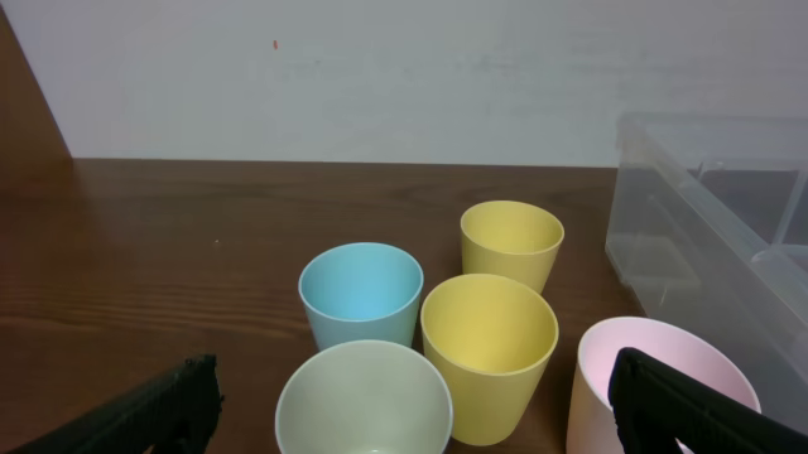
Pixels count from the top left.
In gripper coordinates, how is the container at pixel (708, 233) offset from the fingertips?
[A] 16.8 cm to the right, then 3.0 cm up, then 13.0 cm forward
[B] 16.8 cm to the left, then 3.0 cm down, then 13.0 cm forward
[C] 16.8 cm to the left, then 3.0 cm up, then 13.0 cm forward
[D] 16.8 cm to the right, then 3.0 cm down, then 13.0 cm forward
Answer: D
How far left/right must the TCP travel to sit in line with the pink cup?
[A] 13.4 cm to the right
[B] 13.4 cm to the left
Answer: A
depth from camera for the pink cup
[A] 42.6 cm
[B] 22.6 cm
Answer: B
